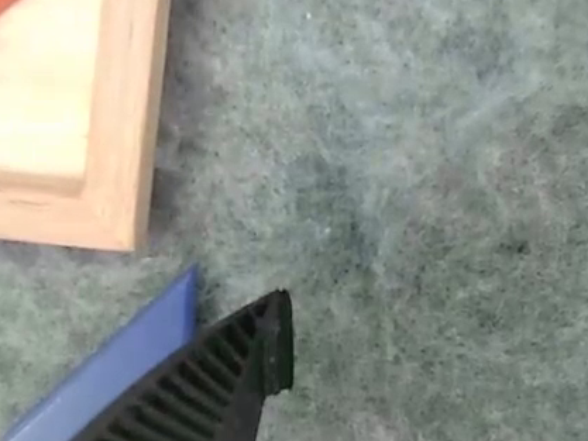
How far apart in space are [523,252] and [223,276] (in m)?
0.064

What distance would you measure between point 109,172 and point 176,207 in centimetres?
1.7

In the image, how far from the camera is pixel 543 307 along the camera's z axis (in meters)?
0.138

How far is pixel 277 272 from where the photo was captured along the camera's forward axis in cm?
13.5

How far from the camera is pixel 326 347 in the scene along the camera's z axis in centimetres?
13.6

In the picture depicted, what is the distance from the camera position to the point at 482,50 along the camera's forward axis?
0.133 meters

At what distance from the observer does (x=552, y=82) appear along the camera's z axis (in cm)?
13.4

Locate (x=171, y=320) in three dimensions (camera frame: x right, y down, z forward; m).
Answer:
(-0.024, 0.020, 0.128)

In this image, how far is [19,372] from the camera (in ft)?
0.443

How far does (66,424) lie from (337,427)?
0.180 feet

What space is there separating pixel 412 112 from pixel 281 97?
2.8cm

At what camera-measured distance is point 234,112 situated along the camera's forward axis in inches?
5.24

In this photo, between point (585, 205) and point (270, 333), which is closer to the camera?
point (270, 333)

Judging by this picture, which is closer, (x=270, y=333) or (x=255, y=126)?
(x=270, y=333)

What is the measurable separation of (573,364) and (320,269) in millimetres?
59

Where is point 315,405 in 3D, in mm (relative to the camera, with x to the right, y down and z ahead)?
(5, 39, 137)

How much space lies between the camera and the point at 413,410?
138mm

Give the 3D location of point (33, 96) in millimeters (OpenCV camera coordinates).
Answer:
(-51, -24, 128)

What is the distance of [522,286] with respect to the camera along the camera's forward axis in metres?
0.137
